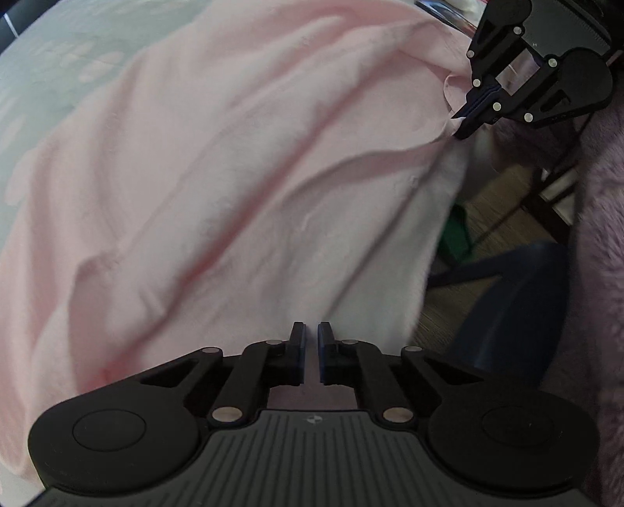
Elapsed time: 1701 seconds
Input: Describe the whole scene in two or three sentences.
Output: A pale pink cloth with soft folds lies over a light green patterned surface, with one edge held by a black gripper at the upper right. Another black gripper is at the bottom of the view, its two fingers close together. On the right are a dark blue object, a bit of brown floor and a fuzzy purplish-grey material.
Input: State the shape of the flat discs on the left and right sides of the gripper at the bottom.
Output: They are round.
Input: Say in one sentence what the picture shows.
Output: Two black grippers are at a pink cloth draped over a pale green patterned surface, and the one at the upper right is holding the cloth's edge.
Input: Please compare the spot at [234, 392] and the spot at [168, 168] and say which is nearer to the camera.
Output: the spot at [234, 392]
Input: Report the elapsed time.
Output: 1701 seconds
